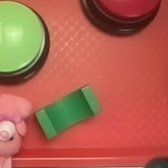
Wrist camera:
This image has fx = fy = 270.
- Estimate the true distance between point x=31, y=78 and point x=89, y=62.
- About 6.5 cm.
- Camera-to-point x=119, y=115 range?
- I'd estimate 29.3 cm.
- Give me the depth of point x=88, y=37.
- About 29.7 cm.
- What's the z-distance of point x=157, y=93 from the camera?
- Somewhere near 30.3 cm.
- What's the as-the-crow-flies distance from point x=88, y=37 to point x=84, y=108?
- approx 8.0 cm
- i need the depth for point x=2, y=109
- About 25.0 cm.
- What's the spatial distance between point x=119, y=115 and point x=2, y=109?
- roughly 12.4 cm
